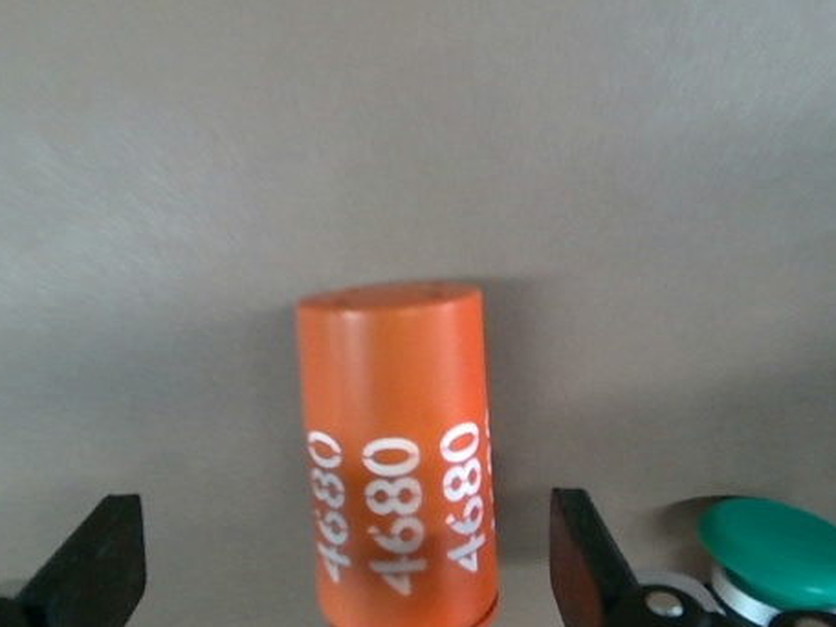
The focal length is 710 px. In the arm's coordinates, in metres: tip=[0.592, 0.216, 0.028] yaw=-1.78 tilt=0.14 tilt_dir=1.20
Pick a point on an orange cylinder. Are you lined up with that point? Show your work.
Orange cylinder: at (396, 483)
Where the gripper would land: (349, 509)
Error right in the picture ~ 0.012 m
Error up in the picture ~ 0.008 m
Picture right, in the arm's axes = (cos(yaw), sin(yaw)) = (cos(-1.78), sin(-1.78)) = (-0.208, -0.978)
Picture up, in the arm's axes = (-sin(yaw), cos(yaw)) = (0.978, -0.208)
Move = error right * picture right + error up * picture up = 0.012 * (-0.208, -0.978) + 0.008 * (0.978, -0.208) = (0.005, -0.013) m
New position = tip + move = (0.592, 0.216) + (0.005, -0.013) = (0.597, 0.203) m
Distance to move = sqrt(0.005**2 + (-0.013)**2) = 0.014 m
Lined up (within 0.02 m)? 0.014 < 0.02, so yes
